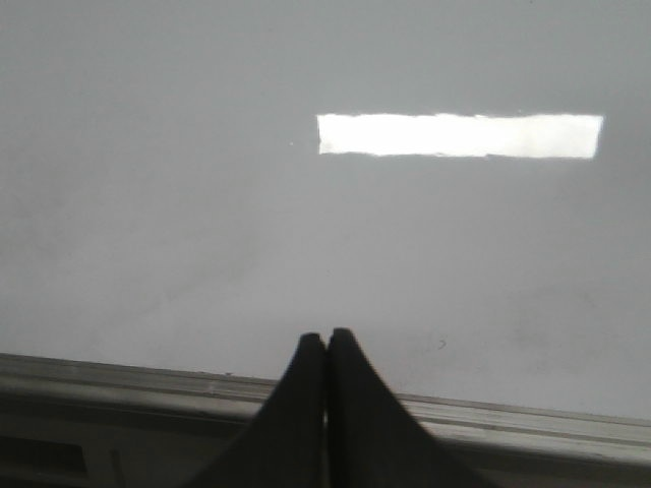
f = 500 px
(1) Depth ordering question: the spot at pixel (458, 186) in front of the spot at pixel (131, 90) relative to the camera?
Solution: Yes.
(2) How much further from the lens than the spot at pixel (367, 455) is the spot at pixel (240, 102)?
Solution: 8.9 inches farther.
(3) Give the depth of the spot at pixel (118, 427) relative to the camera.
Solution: 10.3 inches.
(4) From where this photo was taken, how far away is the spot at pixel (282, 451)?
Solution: I'd say 2.7 inches.
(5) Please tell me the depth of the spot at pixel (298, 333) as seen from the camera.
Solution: About 9.9 inches.
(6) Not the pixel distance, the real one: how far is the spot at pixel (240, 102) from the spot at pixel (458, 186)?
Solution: Roughly 5.3 inches in a straight line.
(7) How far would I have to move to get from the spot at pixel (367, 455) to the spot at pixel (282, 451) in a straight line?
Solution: Approximately 0.5 inches.
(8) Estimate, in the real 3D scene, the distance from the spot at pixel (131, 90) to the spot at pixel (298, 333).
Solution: approx 7.1 inches
